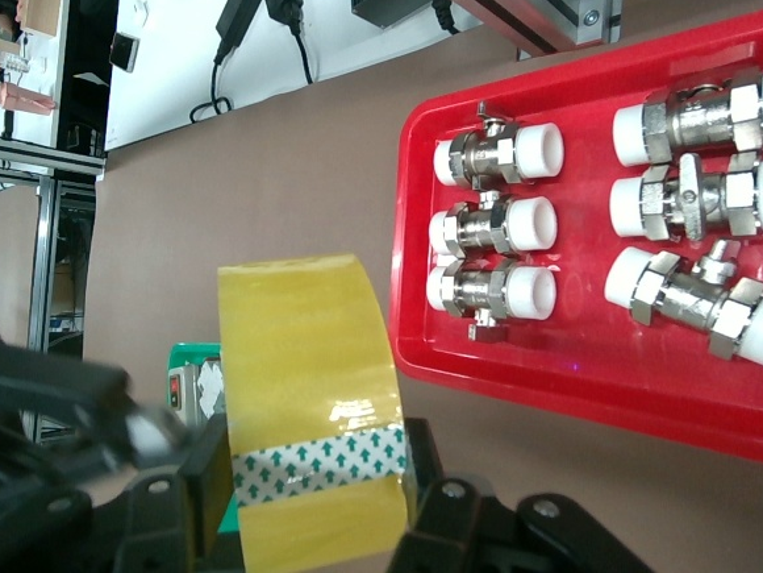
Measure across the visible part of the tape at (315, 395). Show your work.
Actual size ≈ 4.6 cm
Edges: (228, 423), (400, 400)
Size in the image = √((400 - 228)² + (423 - 400)²) = 174 px
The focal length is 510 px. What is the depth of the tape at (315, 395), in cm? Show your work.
Distance from the camera = focal length × actual size / size in the image = 510 × 4.6 / 174 = 13.5 cm
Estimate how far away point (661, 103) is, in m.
0.322
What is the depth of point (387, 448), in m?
0.137
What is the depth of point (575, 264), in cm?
39.3
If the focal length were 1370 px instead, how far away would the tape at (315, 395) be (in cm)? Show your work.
Distance from the camera = focal length × actual size / size in the image = 1370 × 4.6 / 174 = 36.2 cm
